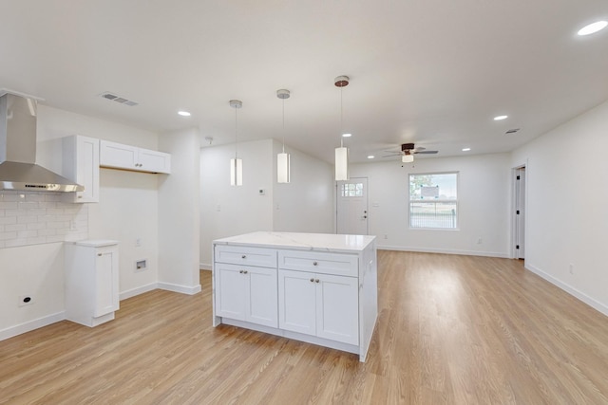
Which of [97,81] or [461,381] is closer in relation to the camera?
[461,381]

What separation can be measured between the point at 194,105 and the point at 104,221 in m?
2.04

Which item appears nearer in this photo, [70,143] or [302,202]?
[70,143]

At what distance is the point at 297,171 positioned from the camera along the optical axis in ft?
18.4

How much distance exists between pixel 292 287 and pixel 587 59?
3179 millimetres

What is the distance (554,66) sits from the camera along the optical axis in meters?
2.26

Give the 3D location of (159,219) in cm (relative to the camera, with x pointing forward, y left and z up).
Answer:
(421, 234, -28)

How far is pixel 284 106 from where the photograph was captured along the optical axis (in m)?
3.15

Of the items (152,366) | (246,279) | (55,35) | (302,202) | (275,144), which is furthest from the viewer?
(302,202)

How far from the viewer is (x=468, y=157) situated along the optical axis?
21.2 ft

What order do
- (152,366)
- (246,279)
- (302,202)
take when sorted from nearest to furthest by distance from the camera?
(152,366), (246,279), (302,202)

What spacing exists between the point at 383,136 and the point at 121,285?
4.71 metres

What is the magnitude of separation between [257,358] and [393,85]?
2871 mm

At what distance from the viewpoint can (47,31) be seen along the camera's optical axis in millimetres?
1750

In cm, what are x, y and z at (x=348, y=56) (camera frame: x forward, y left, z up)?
(209, -35, 117)

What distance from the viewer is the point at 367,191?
24.6 ft

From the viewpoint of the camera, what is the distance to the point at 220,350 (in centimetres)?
241

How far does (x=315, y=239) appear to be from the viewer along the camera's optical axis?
9.18ft

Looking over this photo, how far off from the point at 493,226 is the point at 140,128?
7.65m

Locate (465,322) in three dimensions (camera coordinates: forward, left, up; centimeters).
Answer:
(288, -179, -133)

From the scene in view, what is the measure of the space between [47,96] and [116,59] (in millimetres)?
1369

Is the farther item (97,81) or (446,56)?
(97,81)

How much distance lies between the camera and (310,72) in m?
2.35
